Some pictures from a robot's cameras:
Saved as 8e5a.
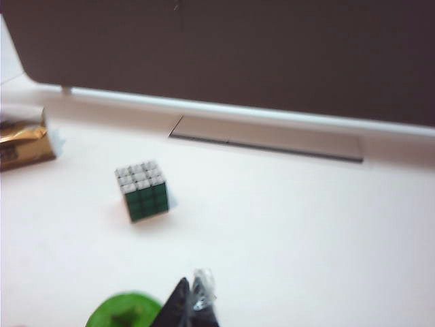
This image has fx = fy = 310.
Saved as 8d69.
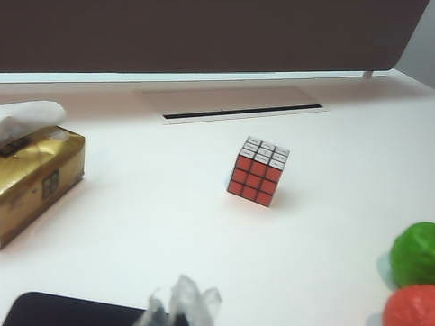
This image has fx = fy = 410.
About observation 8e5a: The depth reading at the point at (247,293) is 35 cm.
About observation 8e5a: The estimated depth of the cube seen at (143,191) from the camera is 42 cm.
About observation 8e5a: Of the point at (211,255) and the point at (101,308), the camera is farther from the point at (211,255).
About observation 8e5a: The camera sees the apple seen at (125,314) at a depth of 26 cm.
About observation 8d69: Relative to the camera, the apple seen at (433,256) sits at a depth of 40 cm.
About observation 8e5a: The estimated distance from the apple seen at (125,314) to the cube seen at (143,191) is 18 cm.
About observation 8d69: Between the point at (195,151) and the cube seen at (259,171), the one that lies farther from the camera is the point at (195,151).
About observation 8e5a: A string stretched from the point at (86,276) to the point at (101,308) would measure 11 cm.
